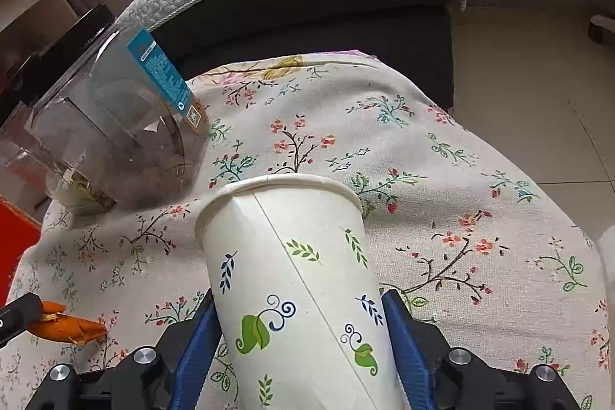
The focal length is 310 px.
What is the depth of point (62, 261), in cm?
25.3
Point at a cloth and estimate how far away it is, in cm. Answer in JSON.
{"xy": [480, 218], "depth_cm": 15.8}
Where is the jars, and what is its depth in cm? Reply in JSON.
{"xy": [103, 132], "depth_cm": 17.8}
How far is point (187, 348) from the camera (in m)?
0.080
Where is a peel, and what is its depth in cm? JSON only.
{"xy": [65, 327], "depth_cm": 16.1}
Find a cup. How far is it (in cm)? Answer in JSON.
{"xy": [305, 308], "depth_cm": 8.2}
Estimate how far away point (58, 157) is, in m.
0.197
